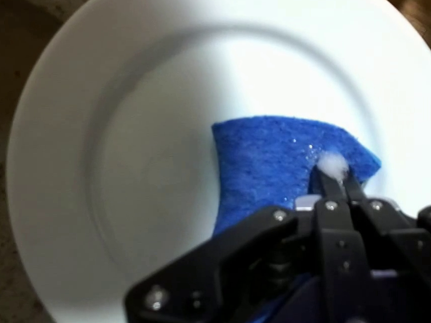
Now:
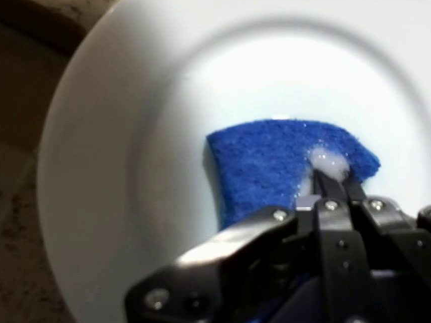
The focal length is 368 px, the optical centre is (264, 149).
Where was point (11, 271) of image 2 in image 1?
out of view
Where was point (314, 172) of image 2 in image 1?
moved
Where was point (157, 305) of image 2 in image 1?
on the gripper
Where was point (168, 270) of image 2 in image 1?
on the gripper
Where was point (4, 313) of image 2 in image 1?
out of view
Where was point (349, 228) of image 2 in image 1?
on the gripper
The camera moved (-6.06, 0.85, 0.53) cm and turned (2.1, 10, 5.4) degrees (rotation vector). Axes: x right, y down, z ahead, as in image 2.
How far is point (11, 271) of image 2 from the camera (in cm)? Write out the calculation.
In image 1: out of view, so can't triangulate
Estimated depth: about 16.2 cm
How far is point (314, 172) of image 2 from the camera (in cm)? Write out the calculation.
In image 1: it moved, so can't triangulate
Estimated depth: about 16.5 cm
